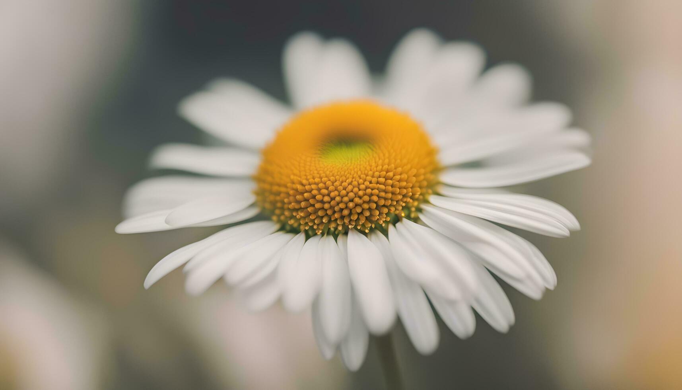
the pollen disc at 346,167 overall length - 17 millimetres
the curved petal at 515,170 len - 14 millimetres
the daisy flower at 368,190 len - 43 millimetres
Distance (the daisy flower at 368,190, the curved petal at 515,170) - 16 millimetres
